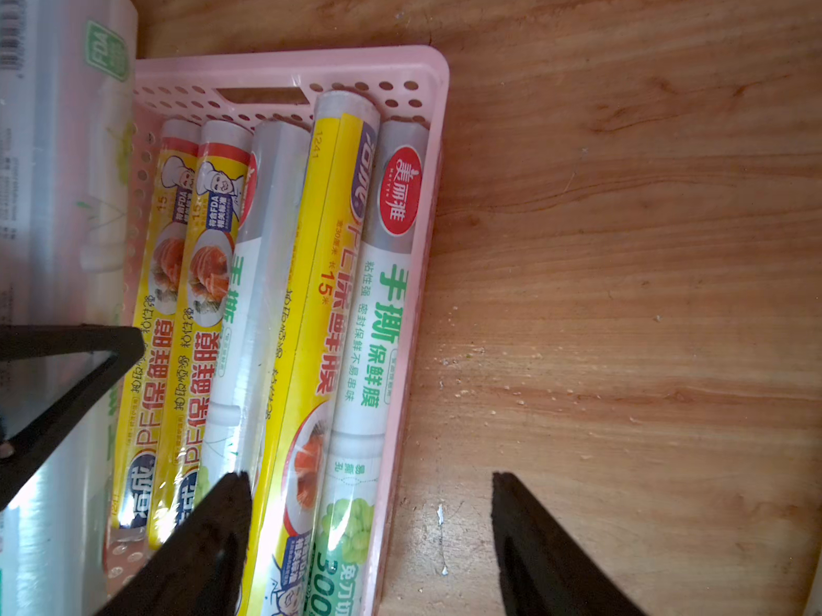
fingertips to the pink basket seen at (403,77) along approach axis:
16.3cm
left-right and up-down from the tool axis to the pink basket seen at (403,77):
right: 1.2cm; up: 10.2cm
